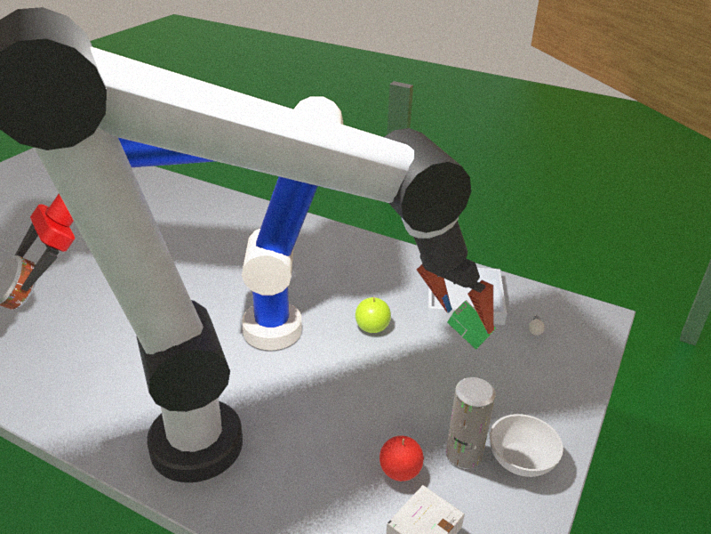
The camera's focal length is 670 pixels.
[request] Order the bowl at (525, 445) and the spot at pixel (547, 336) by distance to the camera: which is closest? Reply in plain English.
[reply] Between the bowl at (525, 445) and the spot at pixel (547, 336), the one more in the foreground is the bowl at (525, 445).
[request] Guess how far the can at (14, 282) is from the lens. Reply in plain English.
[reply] The depth of the can at (14, 282) is 41.7 inches.
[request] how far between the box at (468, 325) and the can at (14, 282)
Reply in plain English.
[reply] The straight-line distance between the box at (468, 325) and the can at (14, 282) is 28.4 inches.
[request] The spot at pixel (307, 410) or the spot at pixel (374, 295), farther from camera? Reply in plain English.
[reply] Checking the spot at pixel (307, 410) against the spot at pixel (374, 295), the farther from the camera turns out to be the spot at pixel (374, 295).
